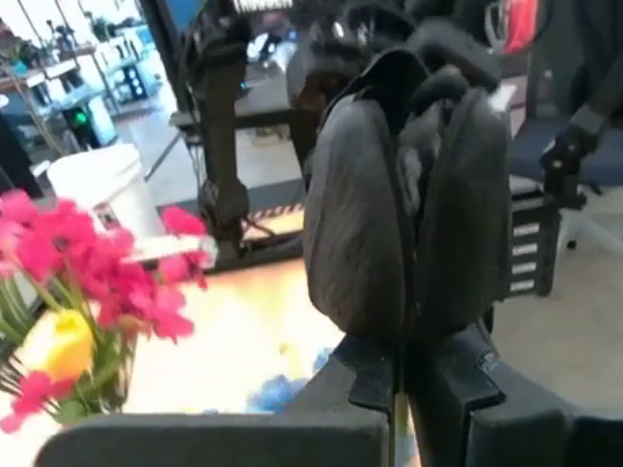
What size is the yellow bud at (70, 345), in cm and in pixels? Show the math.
Actual size ≈ 3.7 cm
Edge pixels: (56, 381), (82, 317)
Size in pixels = √((82 − 56)² + (381 − 317)²) = 69 px
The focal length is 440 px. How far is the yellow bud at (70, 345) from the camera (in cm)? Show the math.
Depth = focal length × actual size ÷ size in pixels = 440 × 3.7 ÷ 69 = 23.6 cm
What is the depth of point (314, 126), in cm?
116.6
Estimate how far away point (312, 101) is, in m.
0.320
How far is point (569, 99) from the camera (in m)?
1.806
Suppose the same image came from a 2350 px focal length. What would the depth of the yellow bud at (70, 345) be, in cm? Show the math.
Depth = focal length × actual size ÷ size in pixels = 2350 × 3.7 ÷ 69 = 126.0 cm
